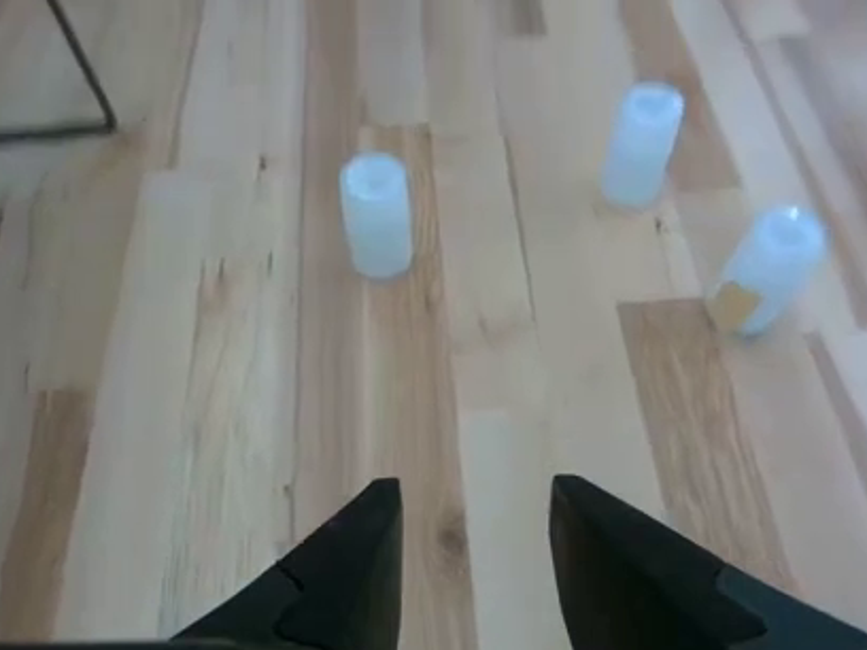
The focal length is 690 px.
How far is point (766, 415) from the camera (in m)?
0.325
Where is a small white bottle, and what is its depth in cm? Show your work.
Position in the image: (649, 120)
Edges: (624, 204), (659, 83)
Span in pixels = sqrt((659 - 624)^2 + (204 - 83)^2) = 126 px
True span ≈ 6.3 cm
Distance = focal length * true span / span in pixels = 690 * 6.3 / 126 = 34.5 cm
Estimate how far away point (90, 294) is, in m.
0.370
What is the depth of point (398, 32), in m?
0.479
